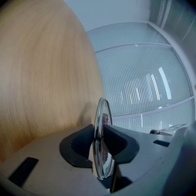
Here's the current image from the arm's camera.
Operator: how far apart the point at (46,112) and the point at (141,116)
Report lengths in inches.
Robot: 31.6 in
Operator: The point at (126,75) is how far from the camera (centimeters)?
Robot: 66.7 cm
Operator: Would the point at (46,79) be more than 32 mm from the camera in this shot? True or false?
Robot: true
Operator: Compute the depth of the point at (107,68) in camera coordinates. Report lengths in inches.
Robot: 29.5 in
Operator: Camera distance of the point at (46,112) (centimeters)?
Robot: 6.9 cm
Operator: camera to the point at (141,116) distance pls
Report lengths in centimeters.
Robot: 57.1 cm
